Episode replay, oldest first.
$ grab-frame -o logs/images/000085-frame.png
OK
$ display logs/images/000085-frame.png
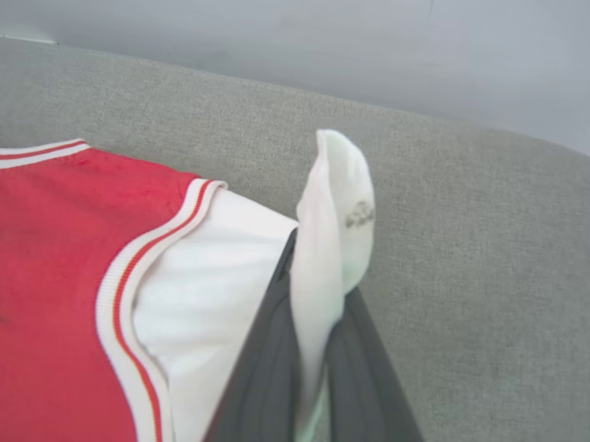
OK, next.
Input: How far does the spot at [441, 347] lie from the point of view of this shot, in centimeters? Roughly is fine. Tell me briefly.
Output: 17 cm, roughly.
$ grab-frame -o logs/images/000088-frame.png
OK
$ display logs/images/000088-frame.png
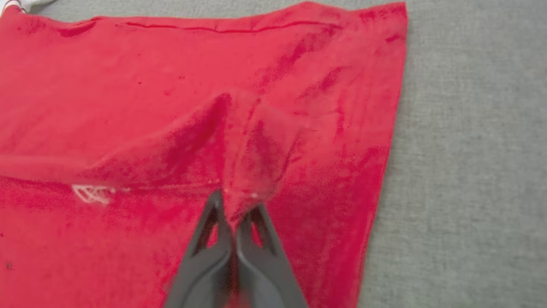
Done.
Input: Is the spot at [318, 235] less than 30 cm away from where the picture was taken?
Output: Yes
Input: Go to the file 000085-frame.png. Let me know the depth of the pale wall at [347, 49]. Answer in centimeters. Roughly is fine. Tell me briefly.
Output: Looks like 34 cm.
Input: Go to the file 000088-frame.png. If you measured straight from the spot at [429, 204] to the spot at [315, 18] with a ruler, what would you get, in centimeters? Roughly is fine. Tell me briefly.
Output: They're about 11 cm apart.
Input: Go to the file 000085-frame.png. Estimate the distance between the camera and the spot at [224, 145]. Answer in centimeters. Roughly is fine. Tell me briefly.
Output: 20 cm or so.
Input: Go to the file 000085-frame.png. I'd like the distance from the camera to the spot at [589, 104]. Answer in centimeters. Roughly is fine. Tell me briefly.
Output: I'd say 35 cm.
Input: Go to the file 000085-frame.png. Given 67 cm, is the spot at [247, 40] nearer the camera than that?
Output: Yes
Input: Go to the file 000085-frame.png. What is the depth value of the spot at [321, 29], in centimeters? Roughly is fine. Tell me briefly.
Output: Roughly 32 cm.
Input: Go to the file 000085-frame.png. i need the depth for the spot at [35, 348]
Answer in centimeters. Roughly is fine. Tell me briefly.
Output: Somewhere near 15 cm.
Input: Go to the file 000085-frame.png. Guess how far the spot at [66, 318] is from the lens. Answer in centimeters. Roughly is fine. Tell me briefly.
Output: 16 cm.
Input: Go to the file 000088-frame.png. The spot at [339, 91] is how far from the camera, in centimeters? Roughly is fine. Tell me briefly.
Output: Maybe 18 cm.
